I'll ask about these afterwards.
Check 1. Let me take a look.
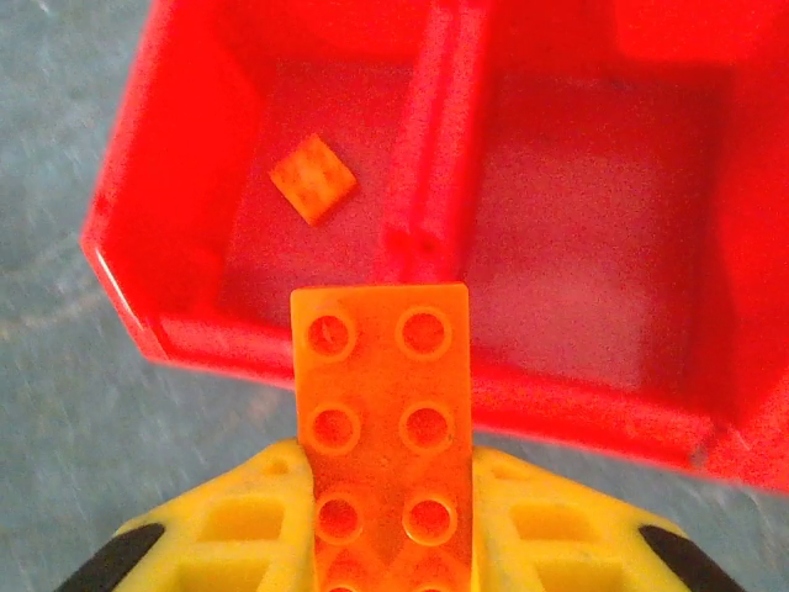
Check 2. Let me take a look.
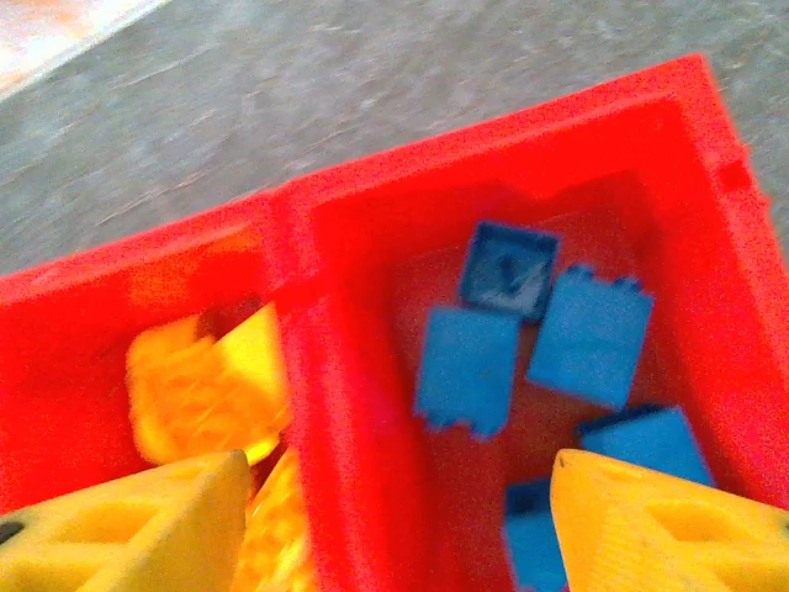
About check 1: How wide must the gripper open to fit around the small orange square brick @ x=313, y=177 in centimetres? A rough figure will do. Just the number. 3
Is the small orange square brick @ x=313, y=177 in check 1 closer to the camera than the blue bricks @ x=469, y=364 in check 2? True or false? False.
